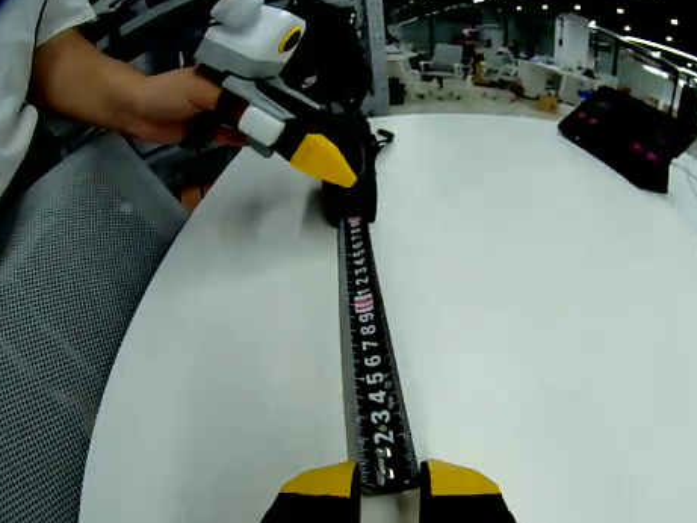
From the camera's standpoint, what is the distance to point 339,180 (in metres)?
0.23

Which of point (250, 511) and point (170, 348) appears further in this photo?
point (170, 348)

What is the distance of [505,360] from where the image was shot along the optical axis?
0.476 feet

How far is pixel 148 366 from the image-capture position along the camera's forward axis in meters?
0.17

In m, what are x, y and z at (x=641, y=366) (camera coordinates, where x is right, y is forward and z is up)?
(0.170, 0.120, -0.056)

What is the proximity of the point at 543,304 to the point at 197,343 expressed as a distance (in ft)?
0.71

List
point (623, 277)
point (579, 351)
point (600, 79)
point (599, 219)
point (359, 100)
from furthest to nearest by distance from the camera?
point (600, 79) → point (359, 100) → point (599, 219) → point (623, 277) → point (579, 351)

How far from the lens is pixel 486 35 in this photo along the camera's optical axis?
12.658 ft

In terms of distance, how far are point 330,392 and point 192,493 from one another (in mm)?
89

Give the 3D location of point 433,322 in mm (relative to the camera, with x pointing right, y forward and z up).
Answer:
(47, 171, -34)

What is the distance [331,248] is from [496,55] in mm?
4677

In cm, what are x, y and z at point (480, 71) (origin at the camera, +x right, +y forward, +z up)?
(167.6, 359.2, 269.5)

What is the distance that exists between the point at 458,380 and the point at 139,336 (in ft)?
0.72

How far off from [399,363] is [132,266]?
0.28 m

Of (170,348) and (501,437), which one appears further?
(170,348)

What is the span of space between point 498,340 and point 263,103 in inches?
8.47

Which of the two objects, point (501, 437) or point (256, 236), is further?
point (256, 236)

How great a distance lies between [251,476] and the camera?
11.6 centimetres

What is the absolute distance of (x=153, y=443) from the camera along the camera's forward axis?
0.13 metres

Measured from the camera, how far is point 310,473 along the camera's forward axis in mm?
83

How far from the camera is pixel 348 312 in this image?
17.6 centimetres

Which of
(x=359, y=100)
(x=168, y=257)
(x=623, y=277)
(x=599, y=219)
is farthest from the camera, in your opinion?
(x=359, y=100)

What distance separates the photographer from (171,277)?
0.25 meters
